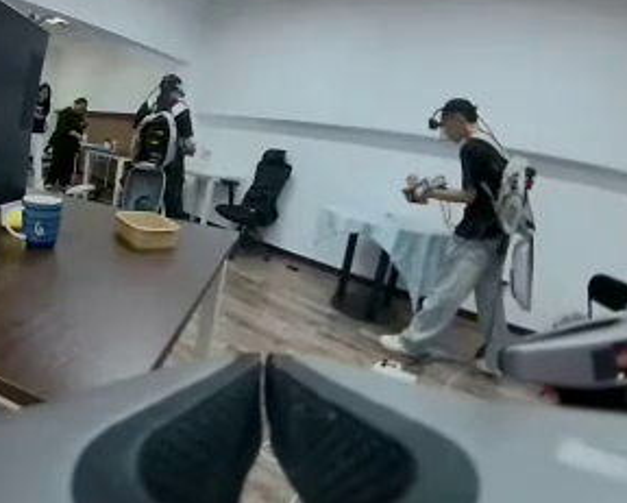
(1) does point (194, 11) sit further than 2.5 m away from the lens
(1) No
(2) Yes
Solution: 2
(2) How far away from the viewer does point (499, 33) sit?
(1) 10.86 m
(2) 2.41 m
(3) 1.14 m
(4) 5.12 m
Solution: 2
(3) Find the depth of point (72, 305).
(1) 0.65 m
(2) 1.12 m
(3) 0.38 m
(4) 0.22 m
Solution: 3
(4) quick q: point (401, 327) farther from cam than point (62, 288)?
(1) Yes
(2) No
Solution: 1
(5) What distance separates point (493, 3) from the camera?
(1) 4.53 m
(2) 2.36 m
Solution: 2
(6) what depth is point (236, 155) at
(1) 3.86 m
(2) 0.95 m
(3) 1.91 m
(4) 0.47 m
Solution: 1
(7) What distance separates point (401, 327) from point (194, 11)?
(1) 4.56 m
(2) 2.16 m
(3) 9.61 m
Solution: 1
